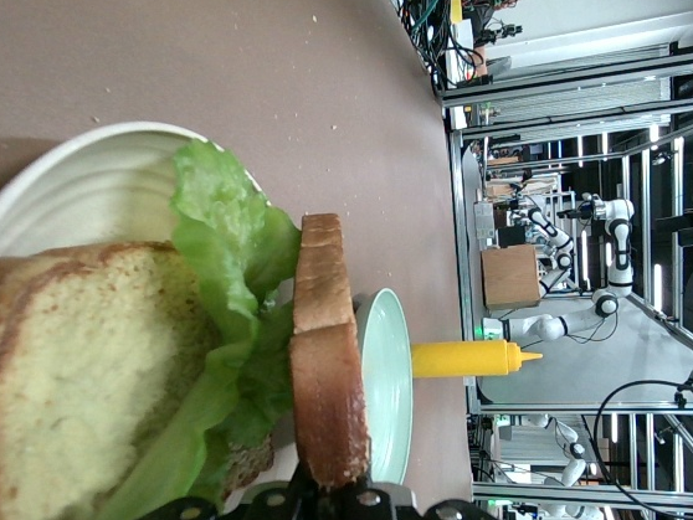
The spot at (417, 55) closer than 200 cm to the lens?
Yes
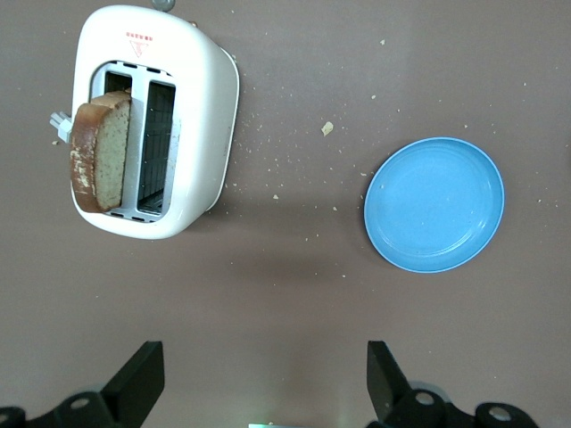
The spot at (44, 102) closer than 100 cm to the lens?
Yes
